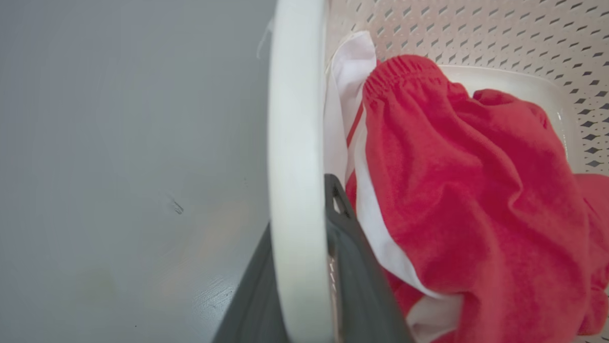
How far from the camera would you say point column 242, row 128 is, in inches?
14.3 inches

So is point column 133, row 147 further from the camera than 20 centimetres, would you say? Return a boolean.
true

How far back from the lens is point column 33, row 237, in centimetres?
32.9 centimetres

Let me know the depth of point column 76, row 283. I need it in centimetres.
33.2 centimetres

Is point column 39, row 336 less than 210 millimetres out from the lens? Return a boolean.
false

